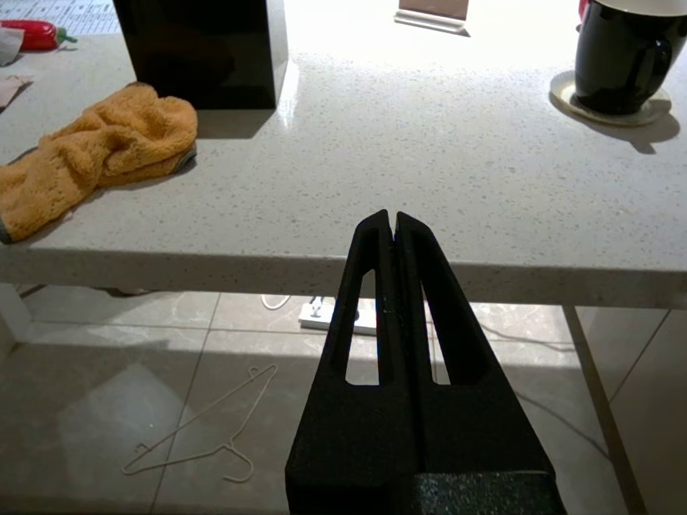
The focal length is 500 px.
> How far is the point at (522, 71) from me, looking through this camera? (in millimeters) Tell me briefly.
Somewhere near 561 mm.
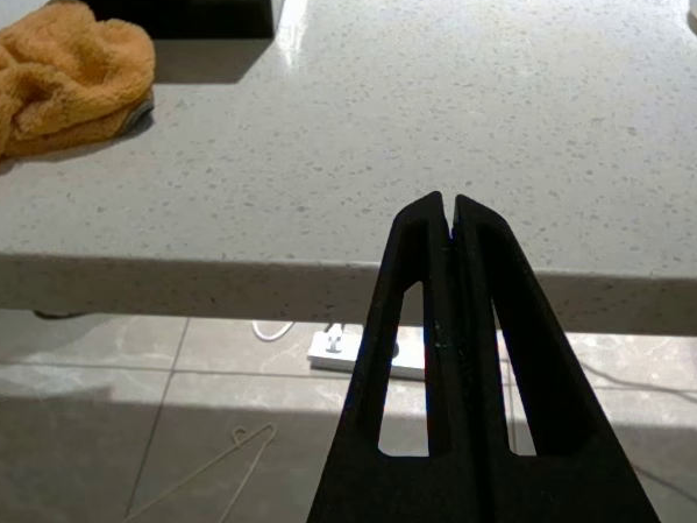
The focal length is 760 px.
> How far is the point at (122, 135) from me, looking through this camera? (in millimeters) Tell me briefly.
Somewhere near 416 mm.
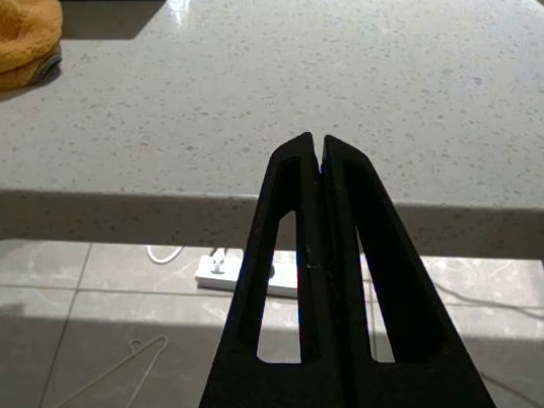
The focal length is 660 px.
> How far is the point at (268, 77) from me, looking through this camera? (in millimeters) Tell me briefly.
Somewhere near 419 mm.
